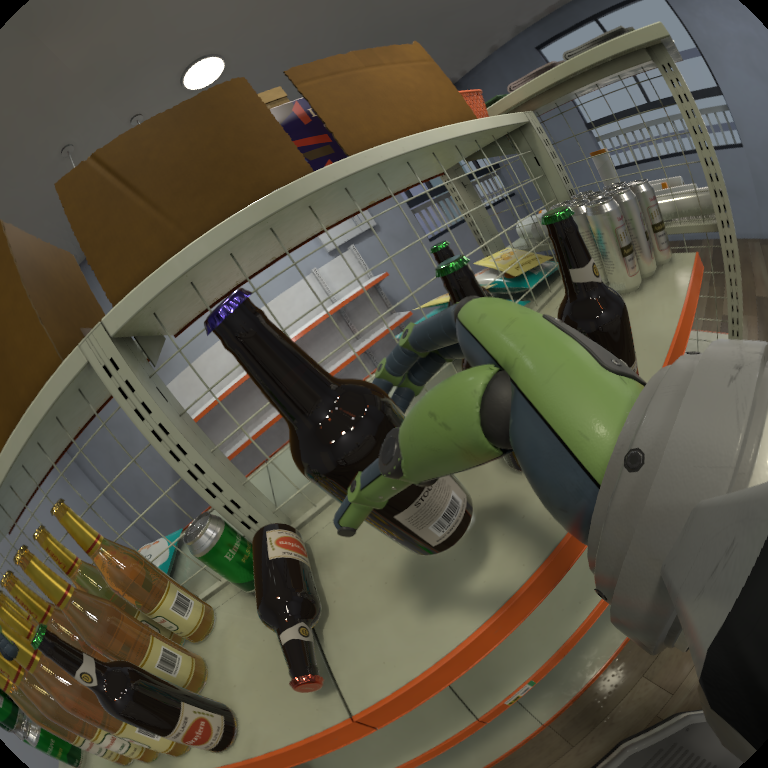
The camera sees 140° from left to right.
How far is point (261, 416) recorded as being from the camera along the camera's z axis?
2.622 metres

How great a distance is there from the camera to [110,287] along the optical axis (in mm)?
258

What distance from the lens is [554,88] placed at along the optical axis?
38.5 cm

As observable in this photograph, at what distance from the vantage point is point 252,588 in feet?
1.084

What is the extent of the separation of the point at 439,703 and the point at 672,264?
914mm

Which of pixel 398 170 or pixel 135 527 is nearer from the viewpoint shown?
pixel 398 170

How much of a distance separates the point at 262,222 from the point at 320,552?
1.349ft

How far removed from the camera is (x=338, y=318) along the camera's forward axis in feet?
9.134

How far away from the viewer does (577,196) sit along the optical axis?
513 millimetres

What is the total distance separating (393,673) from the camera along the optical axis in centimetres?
18.4

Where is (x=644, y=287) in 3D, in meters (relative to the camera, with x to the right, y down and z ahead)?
(0.462, -0.171, 0.406)

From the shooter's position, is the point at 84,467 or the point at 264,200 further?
the point at 84,467

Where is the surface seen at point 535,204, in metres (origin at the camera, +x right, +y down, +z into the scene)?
(2.040, -2.417, 3.428)

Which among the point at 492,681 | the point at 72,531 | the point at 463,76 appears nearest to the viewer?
the point at 72,531

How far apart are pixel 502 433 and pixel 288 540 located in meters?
0.339

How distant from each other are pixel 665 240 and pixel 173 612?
1.004 m

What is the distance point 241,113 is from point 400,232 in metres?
2.939

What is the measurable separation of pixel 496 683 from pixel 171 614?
0.511 m

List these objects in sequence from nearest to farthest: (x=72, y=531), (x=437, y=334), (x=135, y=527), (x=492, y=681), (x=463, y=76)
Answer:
1. (x=437, y=334)
2. (x=72, y=531)
3. (x=492, y=681)
4. (x=135, y=527)
5. (x=463, y=76)

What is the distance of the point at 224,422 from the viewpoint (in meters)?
2.487

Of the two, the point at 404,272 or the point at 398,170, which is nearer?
the point at 398,170

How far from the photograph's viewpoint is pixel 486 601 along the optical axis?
0.678 feet

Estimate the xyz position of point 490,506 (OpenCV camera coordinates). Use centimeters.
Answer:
(10.7, 12.3, 28.9)
